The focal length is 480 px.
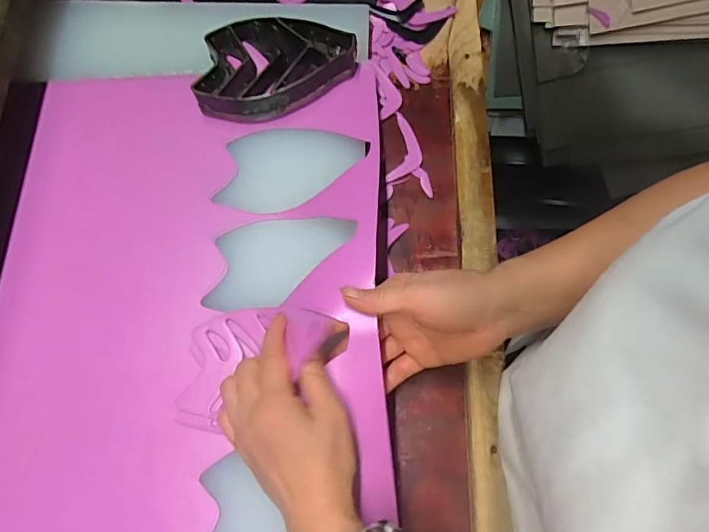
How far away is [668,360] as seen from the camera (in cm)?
20.6

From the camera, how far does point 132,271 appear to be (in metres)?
0.447

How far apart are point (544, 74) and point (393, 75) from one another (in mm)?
301

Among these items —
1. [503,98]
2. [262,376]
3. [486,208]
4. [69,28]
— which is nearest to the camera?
[262,376]

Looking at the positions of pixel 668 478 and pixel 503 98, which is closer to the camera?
pixel 668 478

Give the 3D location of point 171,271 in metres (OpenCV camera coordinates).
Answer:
(-0.163, 0.005, 0.432)

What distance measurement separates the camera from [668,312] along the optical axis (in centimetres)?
21.0

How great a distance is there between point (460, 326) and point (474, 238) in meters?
0.127

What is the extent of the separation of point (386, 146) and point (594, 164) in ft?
1.474

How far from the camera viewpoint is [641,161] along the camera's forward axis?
2.435 ft

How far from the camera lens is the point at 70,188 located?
476mm

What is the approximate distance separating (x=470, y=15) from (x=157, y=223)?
393 mm

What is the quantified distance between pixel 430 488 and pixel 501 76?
613mm

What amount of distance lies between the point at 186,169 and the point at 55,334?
0.189 metres

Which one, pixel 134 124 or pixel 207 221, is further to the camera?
pixel 134 124

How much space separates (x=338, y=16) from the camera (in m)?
0.500

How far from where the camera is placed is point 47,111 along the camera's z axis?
475 mm

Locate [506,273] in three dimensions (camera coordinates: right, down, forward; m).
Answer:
(0.108, 0.005, 0.343)

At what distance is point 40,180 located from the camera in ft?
1.550

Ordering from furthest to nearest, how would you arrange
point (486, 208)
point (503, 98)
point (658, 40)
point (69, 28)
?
1. point (503, 98)
2. point (658, 40)
3. point (69, 28)
4. point (486, 208)

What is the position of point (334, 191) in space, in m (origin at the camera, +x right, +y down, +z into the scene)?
(-0.017, -0.066, 0.430)

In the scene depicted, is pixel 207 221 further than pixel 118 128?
No

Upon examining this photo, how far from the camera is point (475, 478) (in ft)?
1.262
